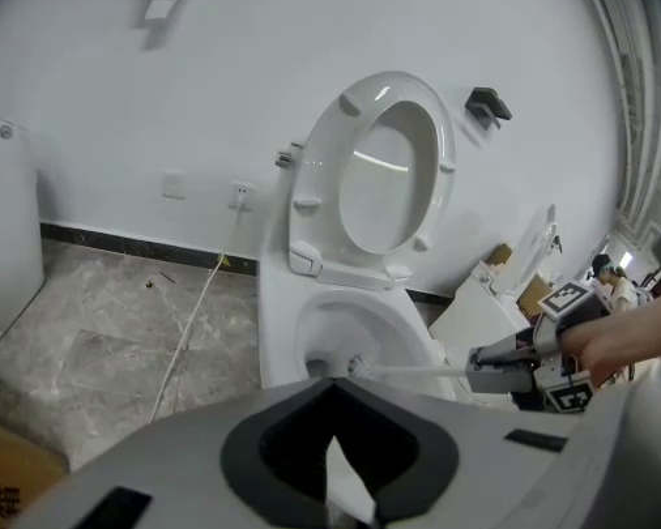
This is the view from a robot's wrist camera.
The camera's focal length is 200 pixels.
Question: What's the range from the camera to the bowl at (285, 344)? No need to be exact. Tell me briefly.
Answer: Estimated at 25 centimeters.

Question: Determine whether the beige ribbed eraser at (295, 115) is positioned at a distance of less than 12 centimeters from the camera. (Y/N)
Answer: I'd need a view that shows the beige ribbed eraser, and this one doesn't.

